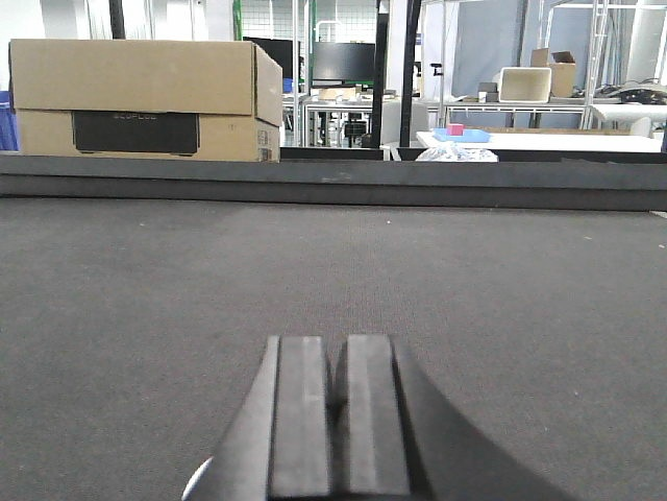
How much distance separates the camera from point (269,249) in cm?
It's roughly 72.1 cm from the lens.

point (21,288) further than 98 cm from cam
nope

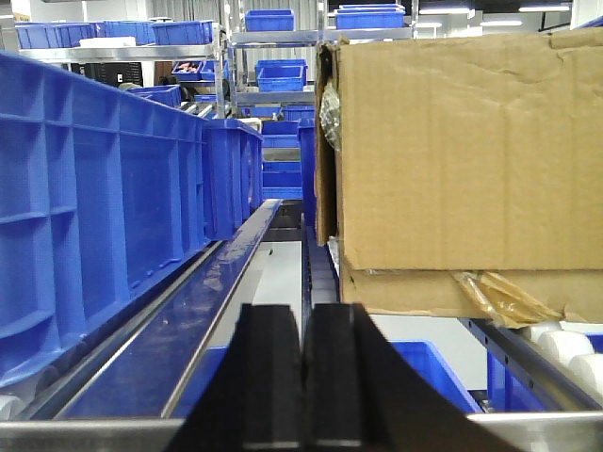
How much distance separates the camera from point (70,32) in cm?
It's roughly 262.2 cm from the lens.

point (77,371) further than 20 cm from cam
yep

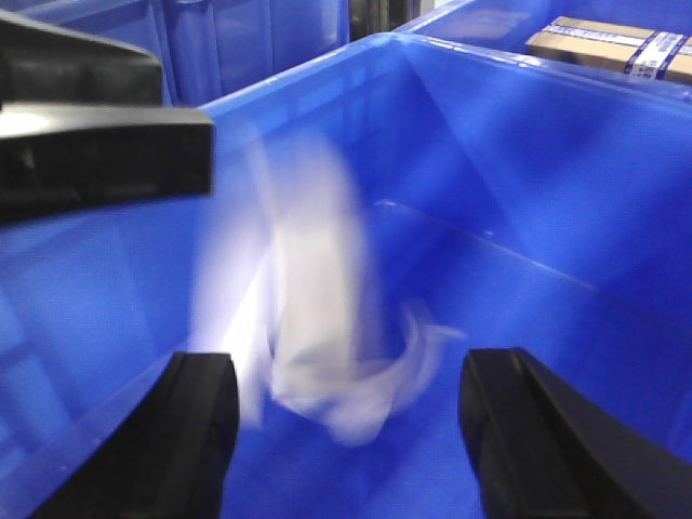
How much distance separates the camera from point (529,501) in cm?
It's roughly 7.3 cm from the lens.

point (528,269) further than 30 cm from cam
yep

